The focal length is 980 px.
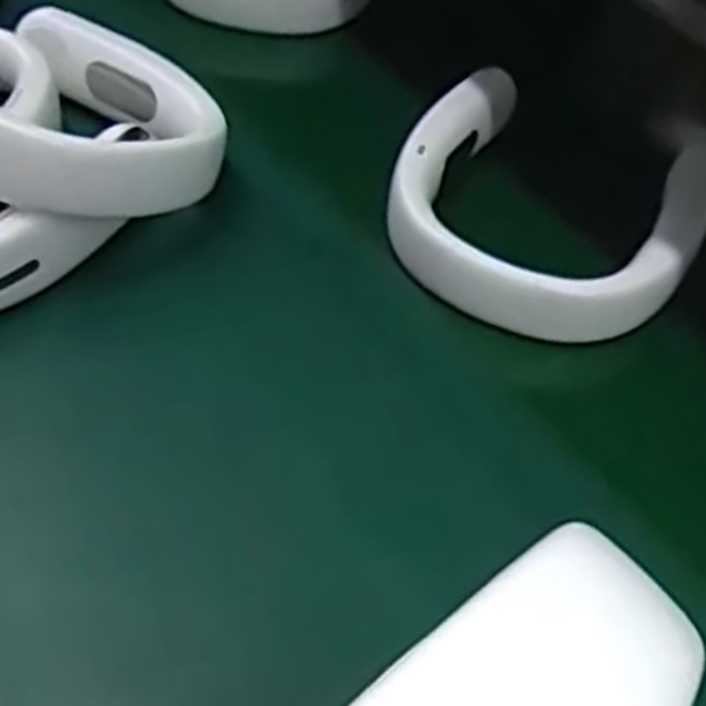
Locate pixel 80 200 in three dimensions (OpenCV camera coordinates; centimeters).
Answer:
(-14.3, -7.9, 51.7)

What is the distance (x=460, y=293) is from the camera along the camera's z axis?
0.588 meters

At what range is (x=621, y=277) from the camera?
0.567 metres

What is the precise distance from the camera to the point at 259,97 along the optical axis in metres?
0.824

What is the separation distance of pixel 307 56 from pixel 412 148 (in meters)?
0.229

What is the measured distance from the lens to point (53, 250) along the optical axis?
528mm

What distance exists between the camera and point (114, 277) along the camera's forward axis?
1.831ft

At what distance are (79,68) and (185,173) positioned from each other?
15.7 centimetres

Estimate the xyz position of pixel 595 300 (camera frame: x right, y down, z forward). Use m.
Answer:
(0.138, -0.029, 0.565)

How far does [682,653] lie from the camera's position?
0.196 m

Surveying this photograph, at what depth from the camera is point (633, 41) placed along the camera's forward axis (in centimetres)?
142.8

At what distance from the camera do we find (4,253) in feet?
1.672

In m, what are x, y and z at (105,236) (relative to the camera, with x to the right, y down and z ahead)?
(-0.140, -0.064, 0.553)

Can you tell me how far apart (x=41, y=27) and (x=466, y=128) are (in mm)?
286

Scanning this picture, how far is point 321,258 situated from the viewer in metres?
0.626
